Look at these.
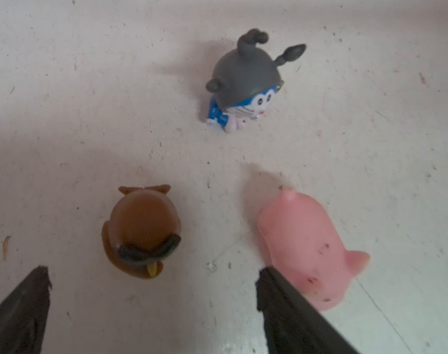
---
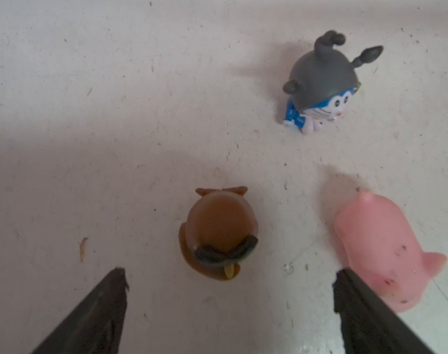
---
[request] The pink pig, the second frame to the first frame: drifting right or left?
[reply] Left
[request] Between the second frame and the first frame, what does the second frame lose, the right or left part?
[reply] Right
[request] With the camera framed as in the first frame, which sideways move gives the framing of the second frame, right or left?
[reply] Left
